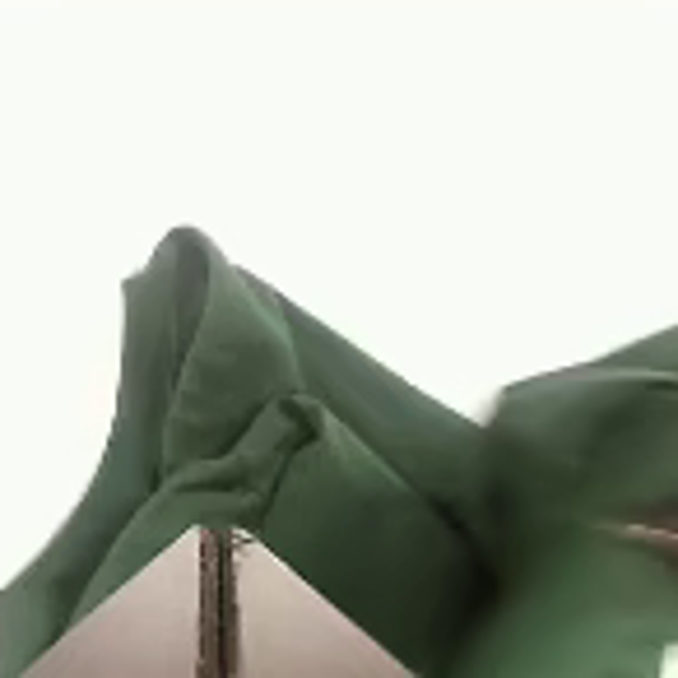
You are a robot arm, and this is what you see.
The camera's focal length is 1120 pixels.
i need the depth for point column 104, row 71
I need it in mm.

approximately 461 millimeters

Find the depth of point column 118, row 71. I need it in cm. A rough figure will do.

approximately 46 centimeters

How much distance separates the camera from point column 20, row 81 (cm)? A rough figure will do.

approximately 44 centimeters

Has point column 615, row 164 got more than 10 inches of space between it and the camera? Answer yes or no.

yes

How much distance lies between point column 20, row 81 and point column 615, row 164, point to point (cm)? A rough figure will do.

approximately 35 centimeters

